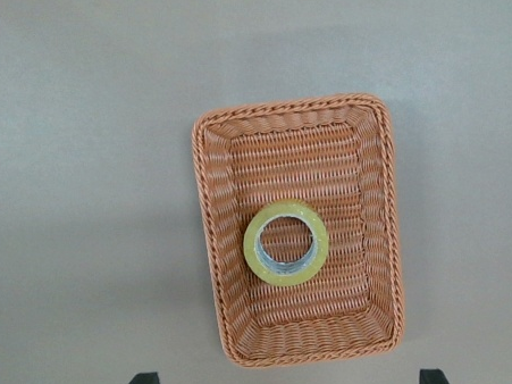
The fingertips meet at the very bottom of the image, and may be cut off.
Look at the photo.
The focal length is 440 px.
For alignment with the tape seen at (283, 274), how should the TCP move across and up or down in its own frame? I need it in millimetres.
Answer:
left by 33, down by 63
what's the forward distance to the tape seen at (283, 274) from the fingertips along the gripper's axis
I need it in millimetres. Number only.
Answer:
419
